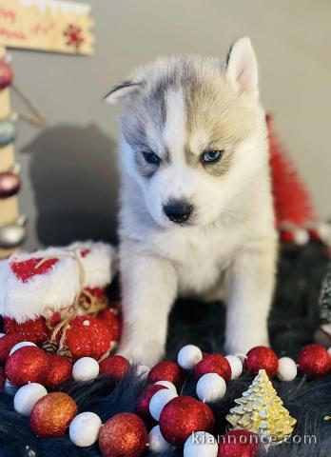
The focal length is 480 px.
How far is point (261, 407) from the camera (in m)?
0.281
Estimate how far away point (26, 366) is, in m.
0.307
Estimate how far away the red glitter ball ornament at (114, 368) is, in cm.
33.3
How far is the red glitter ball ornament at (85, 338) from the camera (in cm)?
35.8
